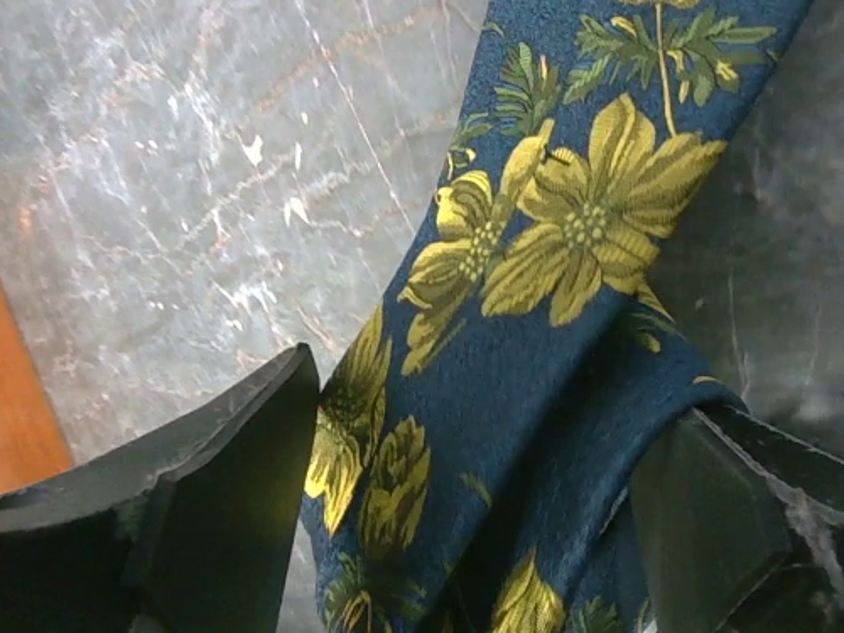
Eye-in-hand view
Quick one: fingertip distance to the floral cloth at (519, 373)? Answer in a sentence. Right now, the floral cloth at (519, 373) is 1.0 in from the gripper tips.
